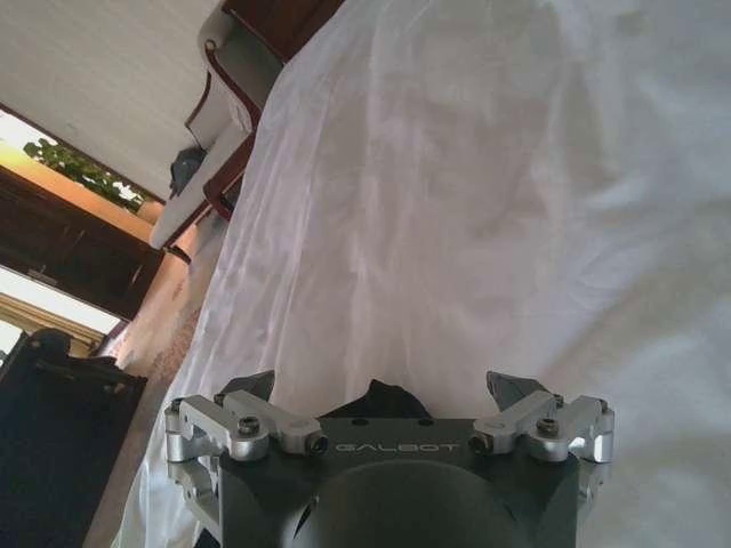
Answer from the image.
Of the two, the clothes at <385, 402> and the spot at <88, 419>, which is closest to the camera? Reply in plain English. It looks like the clothes at <385, 402> is nearer.
Tell me if the spot at <88, 413> is beyond 2 m from the camera. Yes
Quick one: depth of the spot at <146, 42>? Reply in plain English. Estimated at 3.14 m.
Quick one: the spot at <271, 153> nearer the lens than the spot at <106, 215>? Yes
I want to know how far the spot at <435, 151> is from the camera. Reply in plain English. The spot at <435, 151> sits about 0.48 m away.
Let me know the depth of the spot at <165, 220>. Reply in plain English. Somewhere near 3.58 m.
